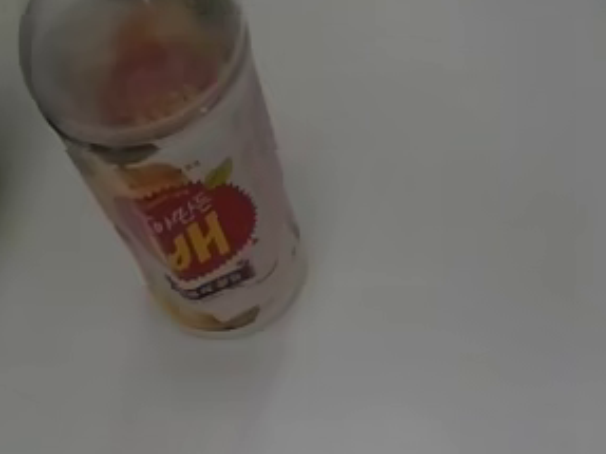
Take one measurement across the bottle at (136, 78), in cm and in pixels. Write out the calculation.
Physical span ~ 6.3 cm
Opposite edges: (56, 127), (242, 15)
Span in pixels = sqrt((242 - 56)**2 + (127 - 15)**2) = 217 px
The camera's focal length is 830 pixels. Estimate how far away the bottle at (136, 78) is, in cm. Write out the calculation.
Depth = focal length * physical span / span in pixels = 830 * 6.3 / 217 = 24.1 cm
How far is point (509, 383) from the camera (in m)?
0.328
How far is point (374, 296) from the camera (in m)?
0.354
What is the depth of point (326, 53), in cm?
41.6
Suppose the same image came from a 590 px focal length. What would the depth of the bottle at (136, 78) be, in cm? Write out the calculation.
Depth = focal length * physical span / span in pixels = 590 * 6.3 / 217 = 17.1 cm
